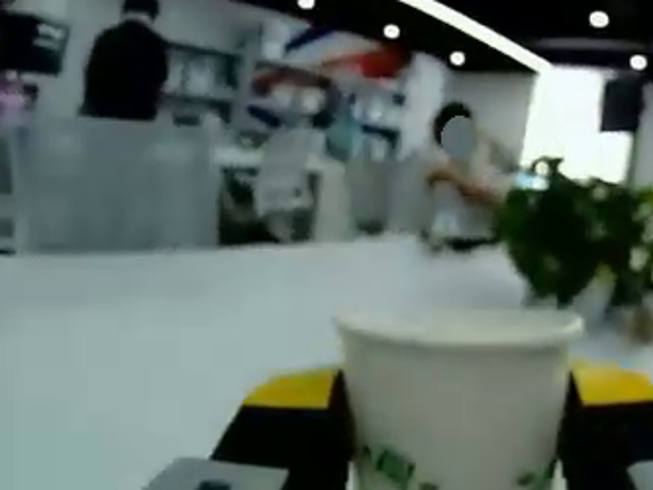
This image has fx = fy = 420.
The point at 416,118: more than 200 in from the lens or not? yep
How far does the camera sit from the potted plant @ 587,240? 21.5 in
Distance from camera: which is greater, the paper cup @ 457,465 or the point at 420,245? the point at 420,245
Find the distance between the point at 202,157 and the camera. 36.4 in
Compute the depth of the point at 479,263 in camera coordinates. 41.3 in
